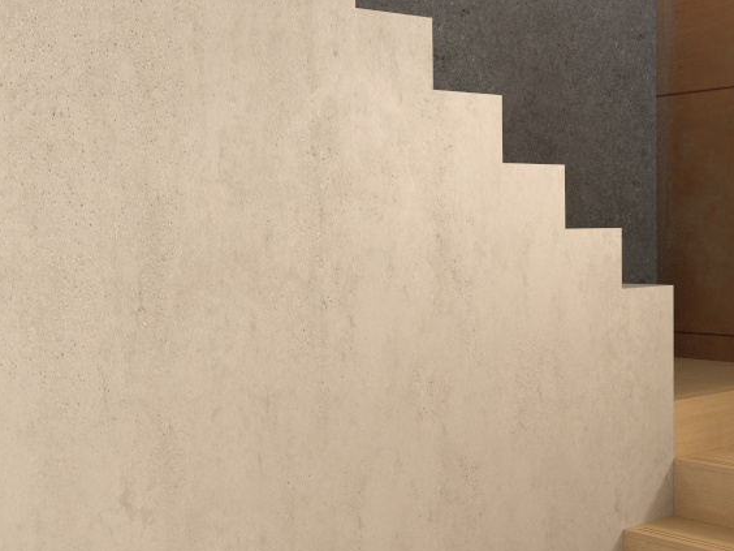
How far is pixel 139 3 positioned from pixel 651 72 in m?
2.92

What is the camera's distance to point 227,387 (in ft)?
8.42

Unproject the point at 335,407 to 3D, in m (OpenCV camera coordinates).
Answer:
(-0.08, 0.32, 2.76)

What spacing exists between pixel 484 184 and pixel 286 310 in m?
0.72

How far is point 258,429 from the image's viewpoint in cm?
262

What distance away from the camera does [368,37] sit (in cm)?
281

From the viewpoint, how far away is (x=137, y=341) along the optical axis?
2421 mm

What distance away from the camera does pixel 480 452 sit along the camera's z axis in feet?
10.1

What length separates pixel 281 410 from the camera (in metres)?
2.66

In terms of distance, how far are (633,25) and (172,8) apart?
9.00ft

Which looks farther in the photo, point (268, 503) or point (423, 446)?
point (423, 446)

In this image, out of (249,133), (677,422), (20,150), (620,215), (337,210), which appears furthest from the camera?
(620,215)

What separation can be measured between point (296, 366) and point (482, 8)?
198 cm

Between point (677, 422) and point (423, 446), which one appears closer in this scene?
point (423, 446)

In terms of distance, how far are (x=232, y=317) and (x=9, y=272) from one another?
53cm

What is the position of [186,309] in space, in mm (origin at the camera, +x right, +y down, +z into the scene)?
(-392, 74, 2495)

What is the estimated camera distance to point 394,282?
2876mm

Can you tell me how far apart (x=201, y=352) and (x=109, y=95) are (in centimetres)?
58

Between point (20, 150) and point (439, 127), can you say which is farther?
point (439, 127)

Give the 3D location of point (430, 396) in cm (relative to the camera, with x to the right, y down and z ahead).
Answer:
(16, 31, 296)

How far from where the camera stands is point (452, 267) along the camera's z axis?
3.00 m

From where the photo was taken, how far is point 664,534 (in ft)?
11.2

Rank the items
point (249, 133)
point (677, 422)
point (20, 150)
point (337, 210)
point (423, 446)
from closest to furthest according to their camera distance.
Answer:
point (20, 150), point (249, 133), point (337, 210), point (423, 446), point (677, 422)
